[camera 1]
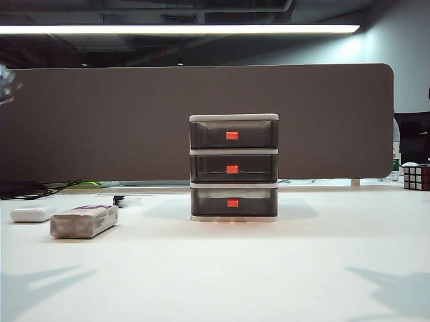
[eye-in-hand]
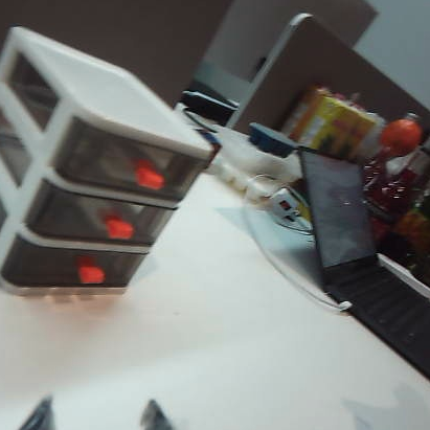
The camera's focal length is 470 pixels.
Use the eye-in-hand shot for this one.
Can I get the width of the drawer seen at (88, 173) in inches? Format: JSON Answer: {"answer_in": 1.6}
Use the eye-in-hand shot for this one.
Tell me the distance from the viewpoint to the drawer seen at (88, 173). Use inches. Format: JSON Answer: {"answer_in": 13.3}
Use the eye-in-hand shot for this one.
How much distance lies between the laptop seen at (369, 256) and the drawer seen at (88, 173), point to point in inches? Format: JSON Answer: {"answer_in": 27.6}
